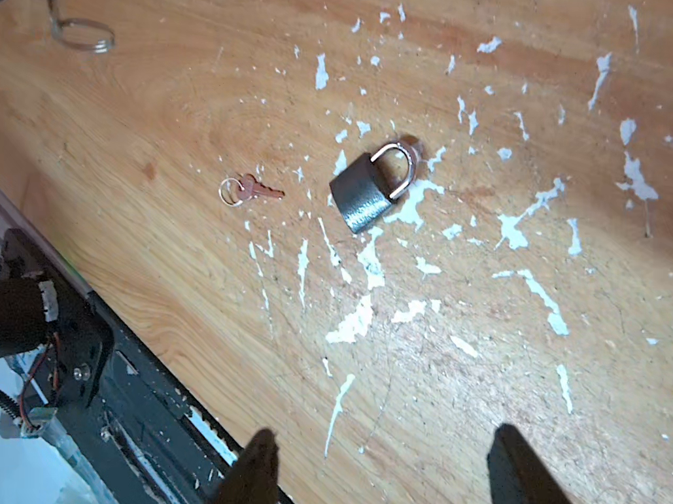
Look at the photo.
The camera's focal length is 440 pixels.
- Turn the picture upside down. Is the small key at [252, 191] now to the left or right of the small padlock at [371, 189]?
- right
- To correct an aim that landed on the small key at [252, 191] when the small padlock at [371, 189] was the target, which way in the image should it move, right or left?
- right
